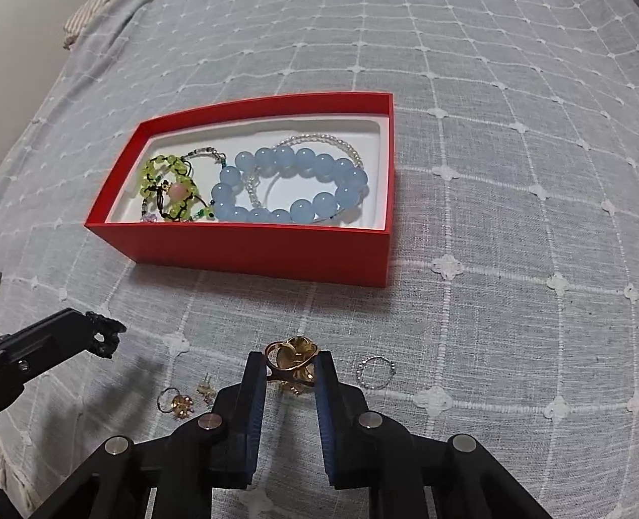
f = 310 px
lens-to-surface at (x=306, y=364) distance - 13.0 cm
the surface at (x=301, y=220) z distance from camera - 14.1 cm
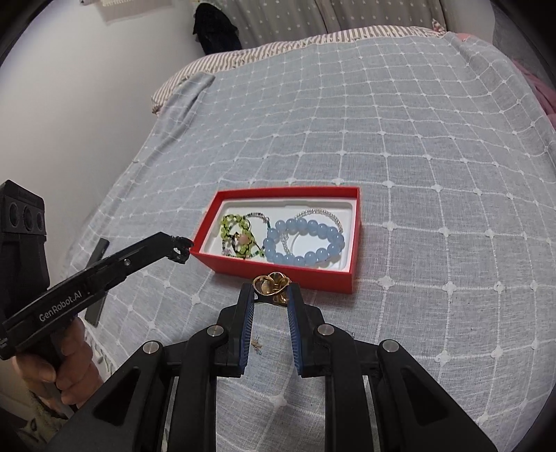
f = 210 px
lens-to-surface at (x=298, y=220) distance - 21.8 cm
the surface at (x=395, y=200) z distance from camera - 23.7 cm
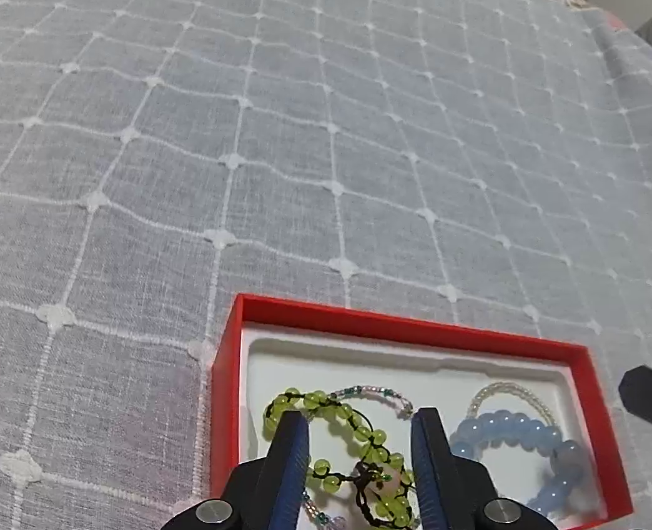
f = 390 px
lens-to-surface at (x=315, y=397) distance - 16.1 cm
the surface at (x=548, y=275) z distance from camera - 34.4 cm
